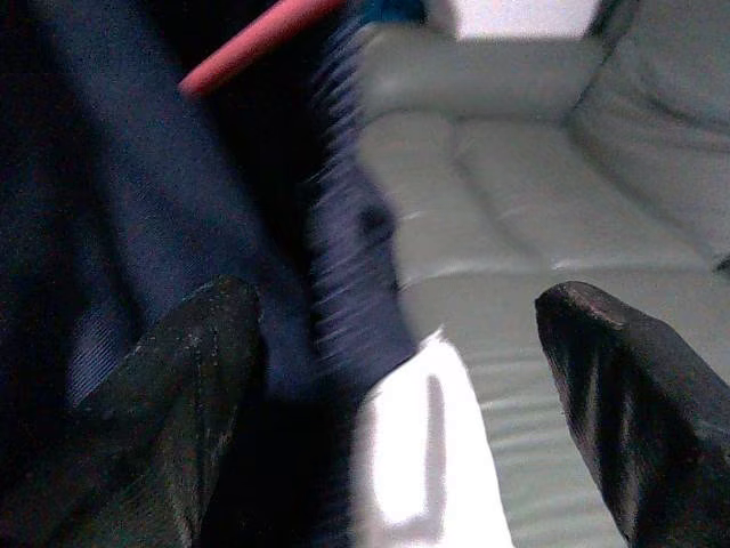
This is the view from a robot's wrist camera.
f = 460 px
Prompt: The spot at pixel 626,323 is how far from the camera, in cm? Answer in JSON.
Response: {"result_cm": 7.7}

Prompt: For this photo, is the spot at pixel 522,166 or the spot at pixel 189,489 closer to the camera? Answer in JSON.
Response: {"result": "spot at pixel 189,489"}

Prompt: Say the depth of the spot at pixel 197,530. [cm] Answer in JSON.
Response: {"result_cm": 7.3}

Prompt: Tell me if the spot at pixel 680,360 is farther away than the spot at pixel 423,162. Answer in JSON.
Response: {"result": false}

Prompt: what depth is the spot at pixel 608,209 at
[cm] Answer in JSON.
Response: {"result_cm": 82.2}

Prompt: Based on this photo, what's the distance between the spot at pixel 189,489 and the spot at pixel 197,530, in cm? Answer in JSON.
Response: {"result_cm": 0.9}

